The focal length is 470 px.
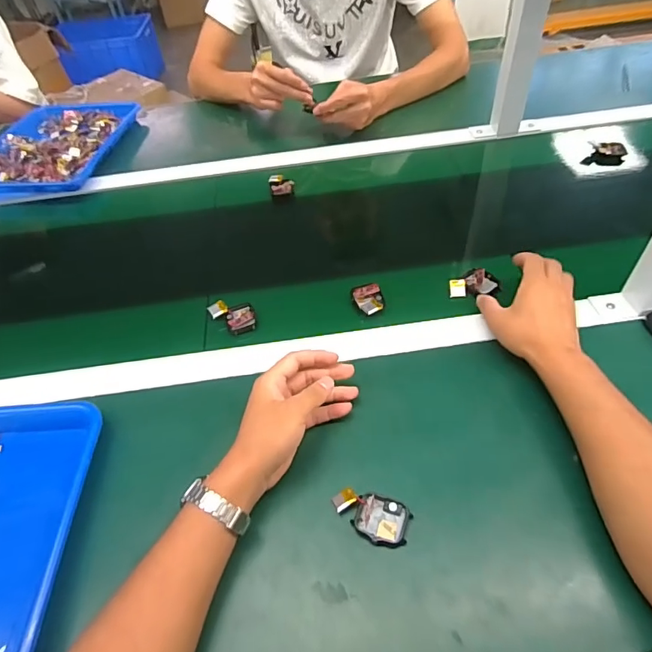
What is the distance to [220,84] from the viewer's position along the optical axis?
3.013 ft

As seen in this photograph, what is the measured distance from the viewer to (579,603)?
0.361m

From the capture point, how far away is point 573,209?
2.627 feet

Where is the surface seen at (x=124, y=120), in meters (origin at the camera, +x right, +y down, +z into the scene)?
(-0.392, -0.400, 0.900)

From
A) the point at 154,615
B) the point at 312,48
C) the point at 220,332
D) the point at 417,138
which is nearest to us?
the point at 154,615

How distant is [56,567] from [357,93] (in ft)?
2.529

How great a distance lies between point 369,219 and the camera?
124.4 centimetres

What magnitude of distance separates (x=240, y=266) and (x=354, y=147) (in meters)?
0.563

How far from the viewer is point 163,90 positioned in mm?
2066

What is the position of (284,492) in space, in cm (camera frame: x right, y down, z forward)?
(-3.8, 15.1, 42.1)

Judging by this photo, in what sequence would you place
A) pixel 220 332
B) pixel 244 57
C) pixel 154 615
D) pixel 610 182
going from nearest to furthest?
1. pixel 154 615
2. pixel 220 332
3. pixel 610 182
4. pixel 244 57

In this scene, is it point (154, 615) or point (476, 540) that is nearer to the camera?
point (154, 615)

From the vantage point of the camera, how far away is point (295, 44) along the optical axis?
100.4 centimetres

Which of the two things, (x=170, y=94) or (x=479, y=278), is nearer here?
(x=479, y=278)

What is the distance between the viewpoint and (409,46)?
3.711 ft

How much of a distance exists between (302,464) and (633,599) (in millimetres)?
280

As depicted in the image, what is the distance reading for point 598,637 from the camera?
34.8cm

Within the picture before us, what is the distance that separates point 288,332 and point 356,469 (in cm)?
19.7

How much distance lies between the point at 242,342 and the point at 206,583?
269mm

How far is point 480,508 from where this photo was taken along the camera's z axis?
0.404 metres

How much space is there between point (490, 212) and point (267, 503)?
0.734 meters

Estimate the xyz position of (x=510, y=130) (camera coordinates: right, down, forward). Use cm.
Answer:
(31.7, -33.6, 80.0)

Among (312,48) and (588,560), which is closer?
(588,560)
